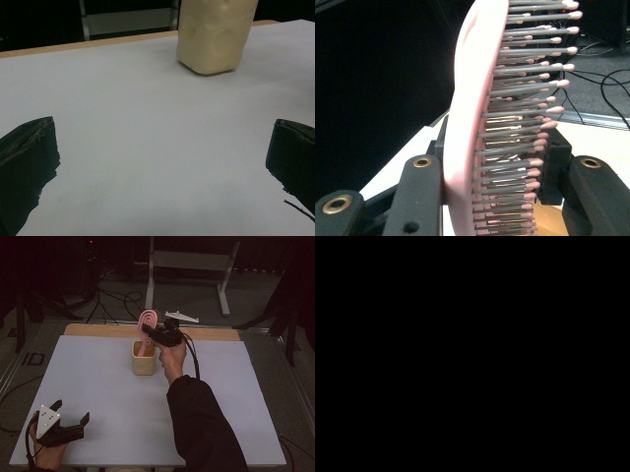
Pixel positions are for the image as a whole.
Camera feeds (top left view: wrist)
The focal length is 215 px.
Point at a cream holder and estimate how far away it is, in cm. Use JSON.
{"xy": [215, 33], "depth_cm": 27.9}
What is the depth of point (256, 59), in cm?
37.7
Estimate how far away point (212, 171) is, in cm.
18.5
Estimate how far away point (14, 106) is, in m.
0.260
